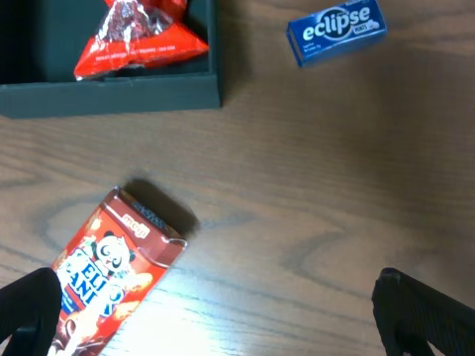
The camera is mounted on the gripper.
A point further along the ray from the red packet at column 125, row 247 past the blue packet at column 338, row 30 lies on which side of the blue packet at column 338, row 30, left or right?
right
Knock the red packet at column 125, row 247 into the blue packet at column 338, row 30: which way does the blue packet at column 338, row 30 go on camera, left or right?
right
